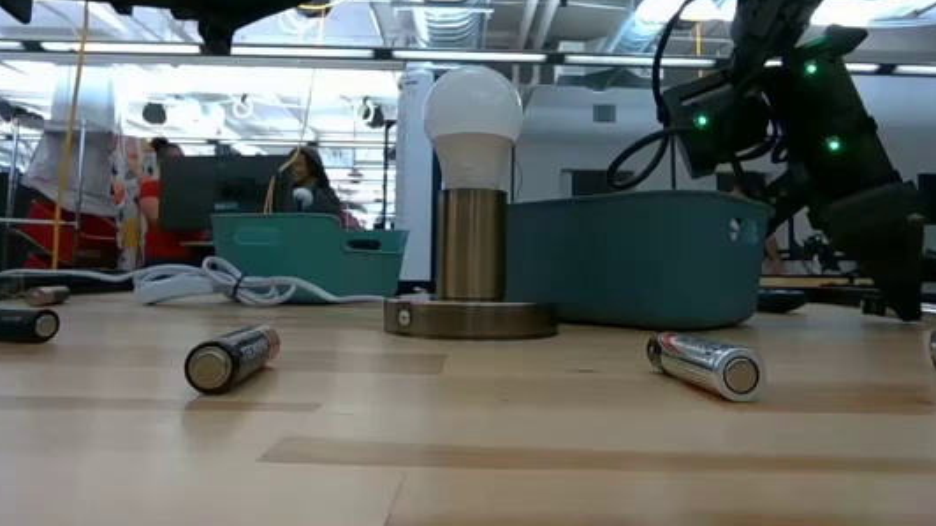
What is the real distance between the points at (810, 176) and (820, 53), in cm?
9.0
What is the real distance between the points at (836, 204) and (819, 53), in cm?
12.9
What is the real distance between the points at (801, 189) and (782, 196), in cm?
1.6
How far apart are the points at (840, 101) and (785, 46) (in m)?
0.068
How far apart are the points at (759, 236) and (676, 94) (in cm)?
12.9
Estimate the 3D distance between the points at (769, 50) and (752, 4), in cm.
4.9
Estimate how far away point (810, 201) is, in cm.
41.9
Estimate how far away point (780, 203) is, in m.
0.417
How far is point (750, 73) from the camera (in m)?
0.461
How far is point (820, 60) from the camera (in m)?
0.417
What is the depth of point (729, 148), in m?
0.442
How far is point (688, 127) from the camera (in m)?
0.439
